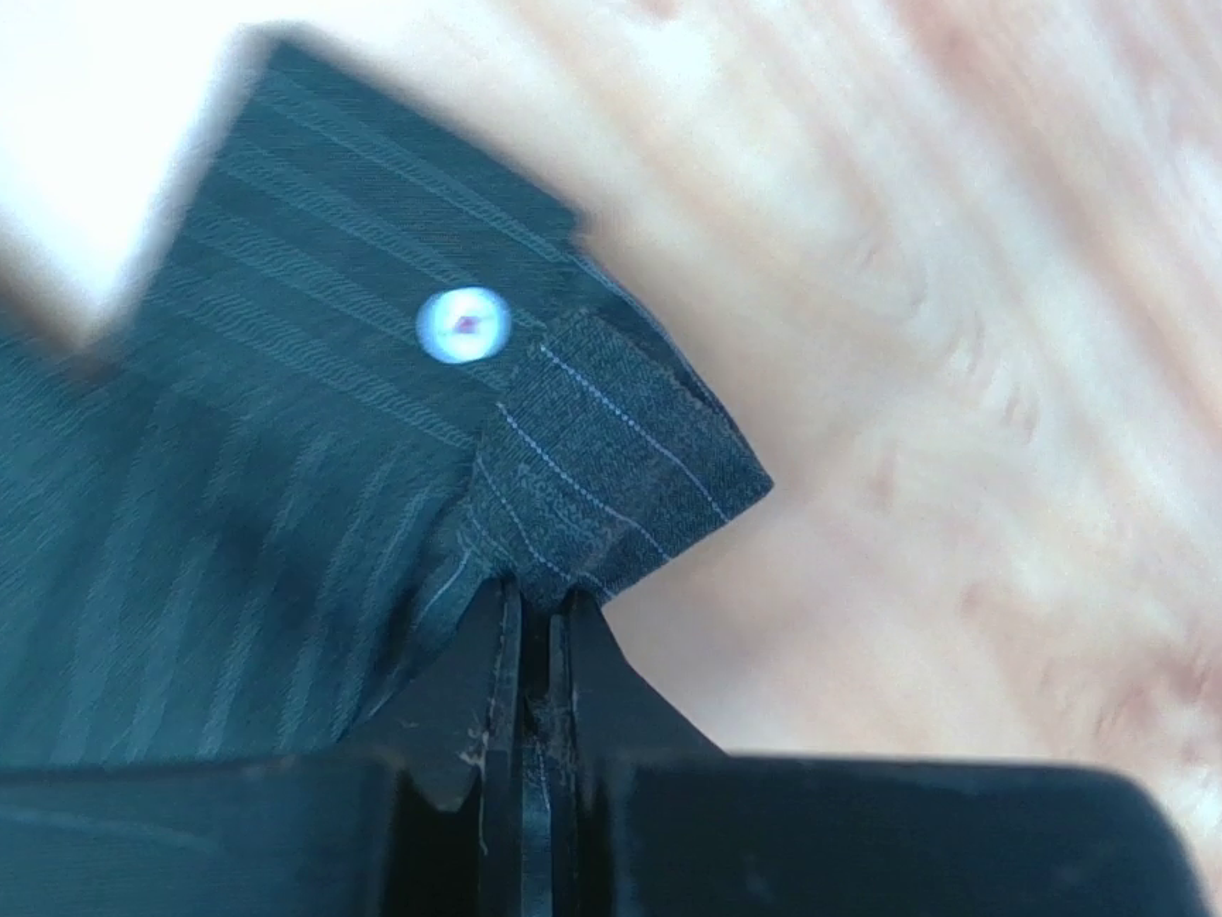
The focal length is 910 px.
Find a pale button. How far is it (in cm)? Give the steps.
Pixel: (465, 320)
Endpoints: (419, 336), (508, 314)
Span in the image = √((508 − 419)² + (336 − 314)²) = 92 px
Physical span ≈ 1.5 cm
Depth = focal length × physical span / span in the image = 910 × 1.5 / 92 = 14.8 cm
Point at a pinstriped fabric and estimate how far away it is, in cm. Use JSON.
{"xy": [7, 570], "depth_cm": 15.6}
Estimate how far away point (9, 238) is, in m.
0.15
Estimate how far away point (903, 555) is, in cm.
16.8
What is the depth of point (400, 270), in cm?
14.4
